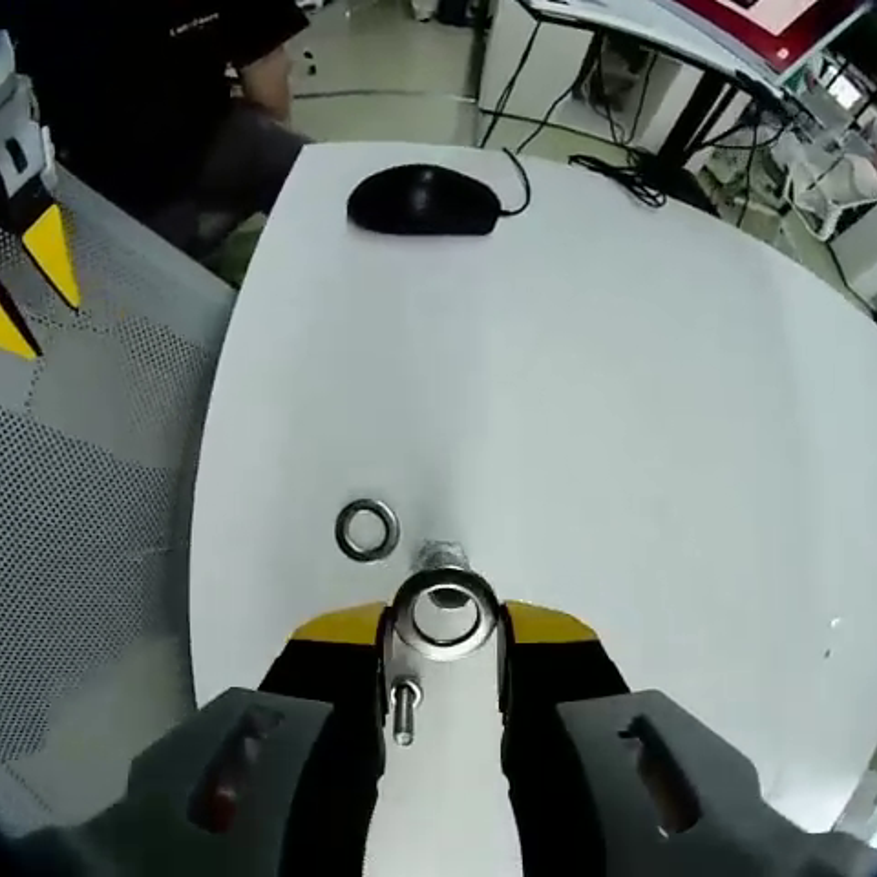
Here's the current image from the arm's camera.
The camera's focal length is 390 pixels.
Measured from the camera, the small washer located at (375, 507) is 21.0 centimetres away.
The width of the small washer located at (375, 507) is 3.6 centimetres.
